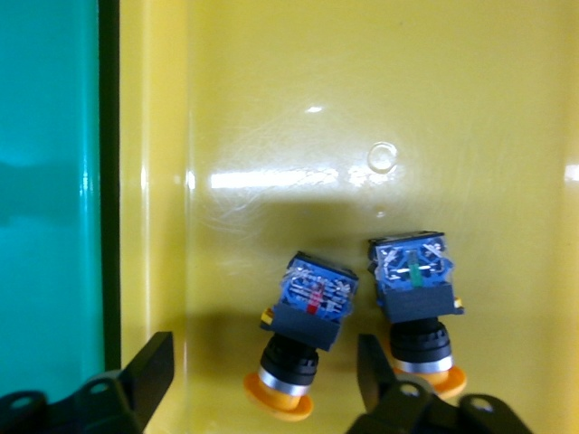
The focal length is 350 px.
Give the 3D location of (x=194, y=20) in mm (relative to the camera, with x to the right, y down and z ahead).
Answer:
(-53, -108, 189)

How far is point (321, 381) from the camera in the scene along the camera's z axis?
0.200 metres

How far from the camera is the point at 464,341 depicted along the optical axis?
7.68 inches

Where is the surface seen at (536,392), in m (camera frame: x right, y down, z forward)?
(0.137, 0.098, 0.194)

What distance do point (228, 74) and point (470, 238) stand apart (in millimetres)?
160

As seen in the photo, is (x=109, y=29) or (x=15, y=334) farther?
(x=15, y=334)

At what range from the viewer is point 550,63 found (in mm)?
184

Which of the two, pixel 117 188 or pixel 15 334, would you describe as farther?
pixel 15 334

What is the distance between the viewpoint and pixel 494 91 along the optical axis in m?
0.186

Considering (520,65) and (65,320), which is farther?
(65,320)

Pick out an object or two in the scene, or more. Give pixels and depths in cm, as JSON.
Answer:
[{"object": "yellow tray", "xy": [362, 136], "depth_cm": 19.0}, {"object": "green tray", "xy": [45, 181], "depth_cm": 20.1}]

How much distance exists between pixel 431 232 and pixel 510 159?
0.193 ft

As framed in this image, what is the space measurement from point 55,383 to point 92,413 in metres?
0.146

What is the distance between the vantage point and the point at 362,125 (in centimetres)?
18.9

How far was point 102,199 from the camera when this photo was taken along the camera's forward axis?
0.596ft

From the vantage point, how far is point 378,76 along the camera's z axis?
18.8 cm

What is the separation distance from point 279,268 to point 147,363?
0.087m

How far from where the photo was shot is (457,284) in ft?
0.634
